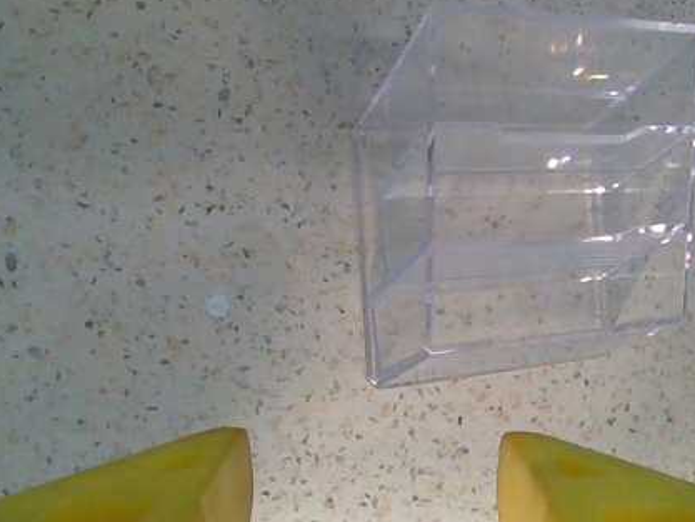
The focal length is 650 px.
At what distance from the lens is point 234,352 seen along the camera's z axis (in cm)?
22.1

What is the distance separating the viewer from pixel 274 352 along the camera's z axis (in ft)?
0.737

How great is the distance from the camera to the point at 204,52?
21.8 centimetres

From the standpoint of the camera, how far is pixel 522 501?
0.081m

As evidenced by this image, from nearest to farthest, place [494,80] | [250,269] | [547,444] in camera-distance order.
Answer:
[547,444]
[250,269]
[494,80]

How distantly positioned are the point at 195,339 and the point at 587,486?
0.533 feet

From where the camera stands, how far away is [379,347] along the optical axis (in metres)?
0.235

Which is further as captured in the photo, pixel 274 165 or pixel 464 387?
pixel 464 387

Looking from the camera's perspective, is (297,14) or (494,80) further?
(494,80)

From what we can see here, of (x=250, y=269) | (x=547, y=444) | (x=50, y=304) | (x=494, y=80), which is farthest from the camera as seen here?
(x=494, y=80)

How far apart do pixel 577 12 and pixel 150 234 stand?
197 millimetres

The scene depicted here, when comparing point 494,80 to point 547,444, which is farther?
point 494,80

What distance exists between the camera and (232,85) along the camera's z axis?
22.1cm

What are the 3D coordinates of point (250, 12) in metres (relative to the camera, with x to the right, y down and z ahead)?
(-0.034, -0.087, 0.223)

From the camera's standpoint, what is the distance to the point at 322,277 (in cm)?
23.1

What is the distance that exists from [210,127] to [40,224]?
6.1cm

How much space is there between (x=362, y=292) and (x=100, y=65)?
11.6 centimetres

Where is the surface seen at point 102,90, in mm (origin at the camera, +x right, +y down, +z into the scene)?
(-79, -55, 207)

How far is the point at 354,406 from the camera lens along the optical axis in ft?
0.768

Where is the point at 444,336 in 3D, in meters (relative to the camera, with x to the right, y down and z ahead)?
(0.037, 0.028, 0.246)

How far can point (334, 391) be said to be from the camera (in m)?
0.232

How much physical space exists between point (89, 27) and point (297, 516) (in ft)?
0.578

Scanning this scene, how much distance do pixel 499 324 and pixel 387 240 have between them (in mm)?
57
